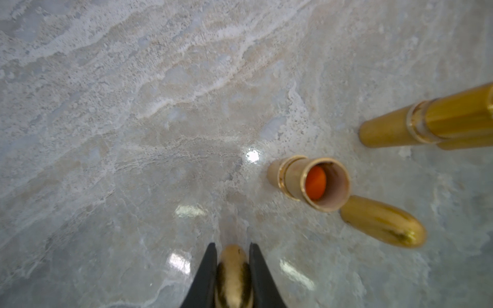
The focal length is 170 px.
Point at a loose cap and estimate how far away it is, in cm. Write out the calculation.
Position in the image: (381, 221)
Edges: (377, 239), (390, 205)
Span in the image = sqrt((390 - 377)^2 + (239 - 205)^2) = 36 px
Actual span ≈ 1.8 cm
Distance = focal length * actual span / span in the image = 170 * 1.8 / 36 = 8.5 cm
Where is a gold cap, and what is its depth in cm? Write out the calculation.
Position in the image: (233, 263)
Edges: (216, 276), (250, 276)
Span in the image = 250 - 216 = 34 px
Actual span ≈ 1.4 cm
Distance = focal length * actual span / span in the image = 170 * 1.4 / 34 = 7.0 cm
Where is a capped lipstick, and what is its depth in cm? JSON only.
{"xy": [427, 123], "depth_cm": 7.6}
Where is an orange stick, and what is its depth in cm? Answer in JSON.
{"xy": [316, 184], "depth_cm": 5.9}
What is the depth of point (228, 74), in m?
0.118
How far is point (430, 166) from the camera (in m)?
0.114
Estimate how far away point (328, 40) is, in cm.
11.9
